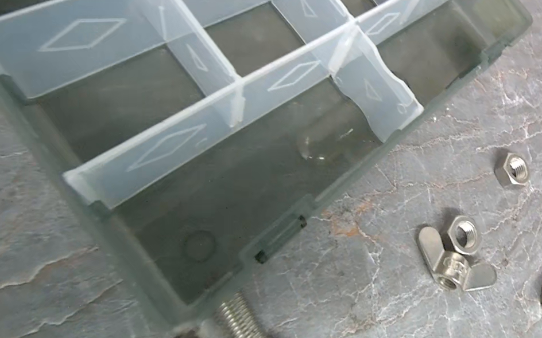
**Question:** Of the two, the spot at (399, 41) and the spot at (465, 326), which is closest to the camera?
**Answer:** the spot at (465, 326)

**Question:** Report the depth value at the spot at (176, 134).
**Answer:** 19.1 centimetres

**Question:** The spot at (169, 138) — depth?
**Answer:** 19.0 centimetres

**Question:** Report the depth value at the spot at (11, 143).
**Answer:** 22.9 centimetres

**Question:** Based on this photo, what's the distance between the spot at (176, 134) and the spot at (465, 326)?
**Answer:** 19.4 centimetres

